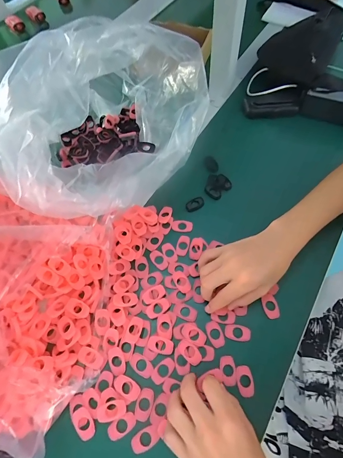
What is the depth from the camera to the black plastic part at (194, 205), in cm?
43.5
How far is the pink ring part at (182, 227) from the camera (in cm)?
41.7
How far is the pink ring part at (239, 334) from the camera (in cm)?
34.3
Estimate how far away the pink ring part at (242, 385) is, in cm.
31.9
